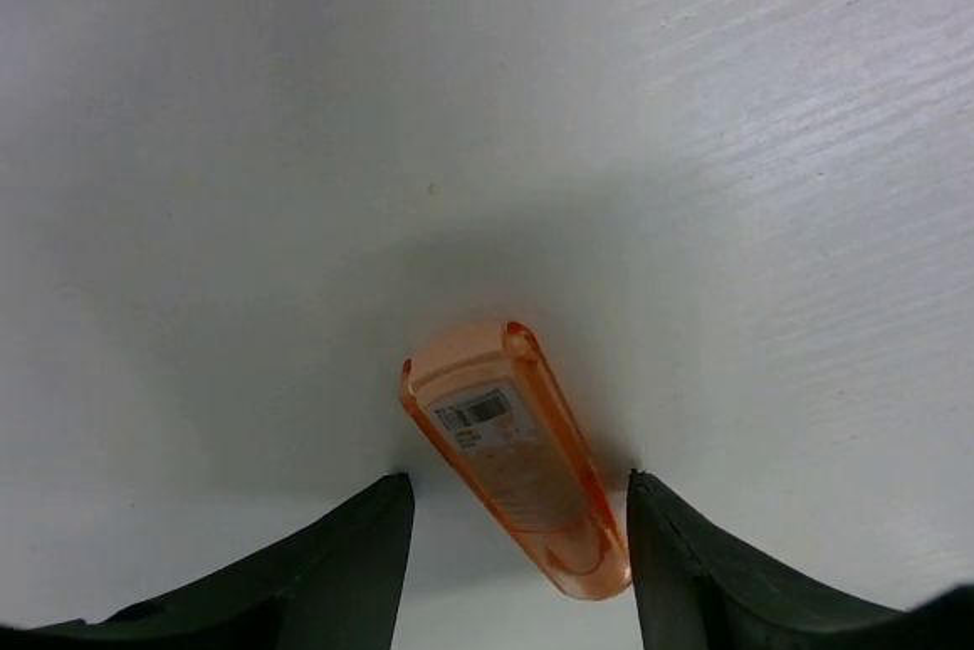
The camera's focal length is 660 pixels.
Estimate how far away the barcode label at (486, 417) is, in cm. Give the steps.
Real size ~ 1.6 cm
Edges: (441, 428), (526, 409)
Size in the image = sqrt((526 - 441)**2 + (428 - 409)**2) = 87 px
Depth = focal length * real size / size in the image = 660 * 1.6 / 87 = 12.1 cm
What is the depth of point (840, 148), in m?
0.10
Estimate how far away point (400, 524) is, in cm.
13.7
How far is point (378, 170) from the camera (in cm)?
10.2
